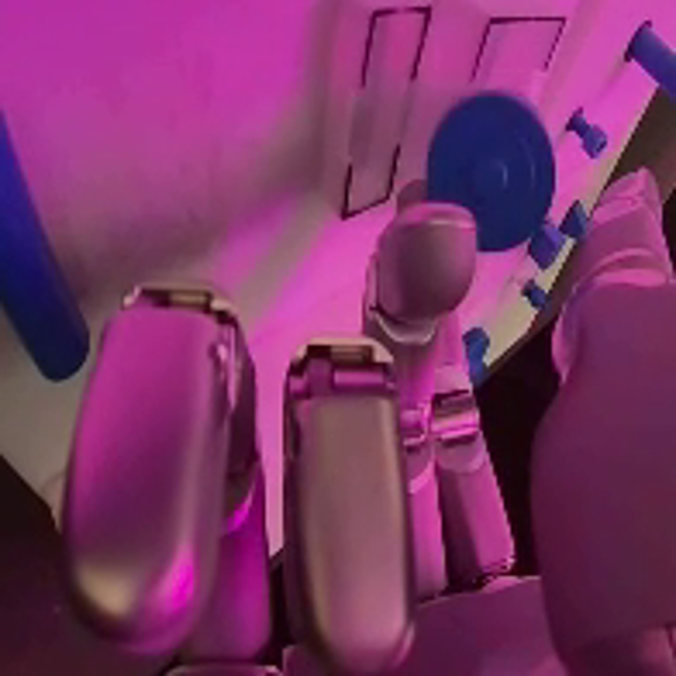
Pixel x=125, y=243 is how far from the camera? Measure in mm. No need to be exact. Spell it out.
one hundred thirteen millimetres
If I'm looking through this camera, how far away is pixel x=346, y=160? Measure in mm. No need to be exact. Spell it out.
one hundred twenty-five millimetres
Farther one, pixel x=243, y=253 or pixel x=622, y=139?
pixel x=622, y=139
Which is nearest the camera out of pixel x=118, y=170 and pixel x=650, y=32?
pixel x=118, y=170
